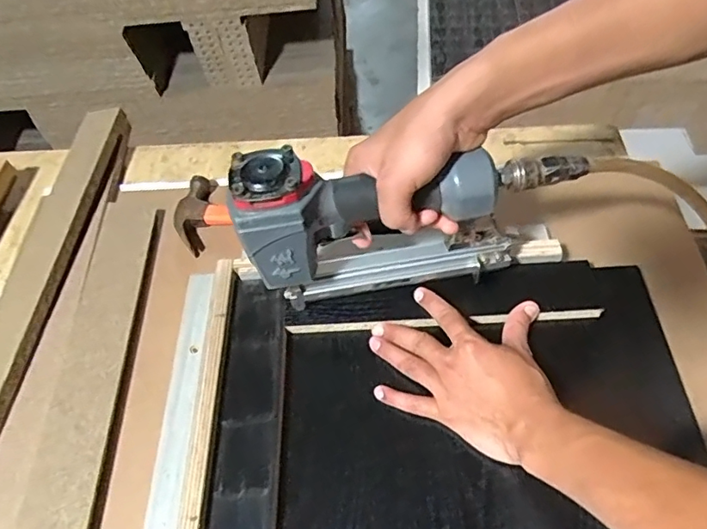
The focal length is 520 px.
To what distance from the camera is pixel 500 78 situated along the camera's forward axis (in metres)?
0.34

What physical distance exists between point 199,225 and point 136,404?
213 mm

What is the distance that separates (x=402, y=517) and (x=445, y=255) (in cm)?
22.0

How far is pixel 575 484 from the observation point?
0.34 meters

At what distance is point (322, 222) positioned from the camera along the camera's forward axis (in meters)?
0.40

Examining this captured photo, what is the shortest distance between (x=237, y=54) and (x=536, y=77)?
2.717 ft

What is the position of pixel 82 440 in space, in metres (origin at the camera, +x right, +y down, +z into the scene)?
(-0.242, 0.157, 0.466)

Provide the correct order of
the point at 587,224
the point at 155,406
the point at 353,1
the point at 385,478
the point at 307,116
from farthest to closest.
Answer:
the point at 353,1 > the point at 307,116 > the point at 587,224 > the point at 155,406 > the point at 385,478

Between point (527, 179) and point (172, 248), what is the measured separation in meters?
0.38

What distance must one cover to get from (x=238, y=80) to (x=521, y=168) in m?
0.85

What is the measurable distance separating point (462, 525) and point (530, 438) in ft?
0.30

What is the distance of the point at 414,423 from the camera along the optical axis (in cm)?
45.2

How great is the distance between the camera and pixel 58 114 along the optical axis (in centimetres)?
117.7

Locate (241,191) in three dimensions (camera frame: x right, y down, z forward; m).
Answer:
(-0.077, -0.050, 0.357)

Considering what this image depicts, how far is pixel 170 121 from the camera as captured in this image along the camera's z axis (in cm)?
118.5

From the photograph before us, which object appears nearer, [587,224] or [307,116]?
[587,224]

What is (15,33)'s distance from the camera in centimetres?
102.3

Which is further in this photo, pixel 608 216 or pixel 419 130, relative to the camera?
pixel 608 216

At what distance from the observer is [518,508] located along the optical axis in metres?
0.41

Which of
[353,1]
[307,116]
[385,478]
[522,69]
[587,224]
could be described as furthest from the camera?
[353,1]

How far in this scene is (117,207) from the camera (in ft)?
2.02

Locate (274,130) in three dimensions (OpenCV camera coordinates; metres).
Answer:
(-0.175, -0.298, 1.165)
